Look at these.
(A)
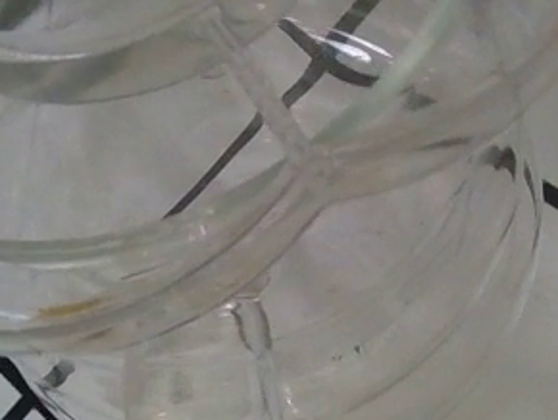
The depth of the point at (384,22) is 177 mm.
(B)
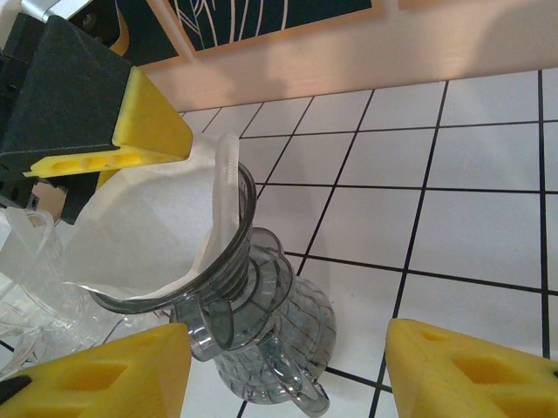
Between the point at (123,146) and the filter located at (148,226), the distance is 87 mm.
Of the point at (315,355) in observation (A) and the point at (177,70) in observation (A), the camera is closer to the point at (315,355) in observation (A).
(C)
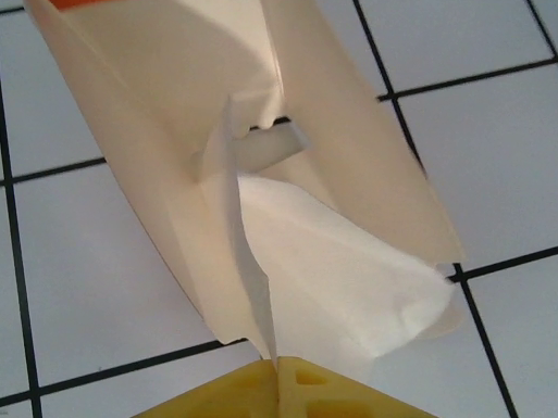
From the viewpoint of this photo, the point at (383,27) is 245 mm away.
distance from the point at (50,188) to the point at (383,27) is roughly 197 mm
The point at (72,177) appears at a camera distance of 207 mm.
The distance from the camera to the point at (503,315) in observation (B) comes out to 252 mm.
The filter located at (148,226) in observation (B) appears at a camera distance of 207 mm.
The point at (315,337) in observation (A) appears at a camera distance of 153 mm.
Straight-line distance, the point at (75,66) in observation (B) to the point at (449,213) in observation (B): 314 mm.
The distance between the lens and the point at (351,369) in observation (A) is 150 mm.
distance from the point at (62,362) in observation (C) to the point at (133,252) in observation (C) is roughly 56 mm
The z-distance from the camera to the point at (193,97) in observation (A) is 177 mm.
